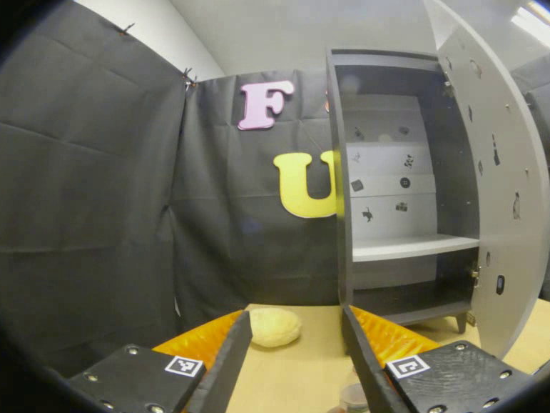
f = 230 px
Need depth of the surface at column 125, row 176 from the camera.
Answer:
85.1 centimetres from the camera.
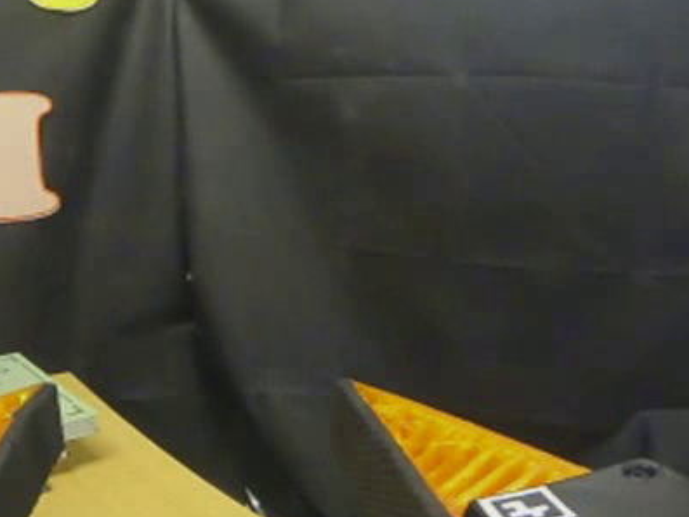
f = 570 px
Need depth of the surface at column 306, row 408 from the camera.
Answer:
108.0 centimetres from the camera.
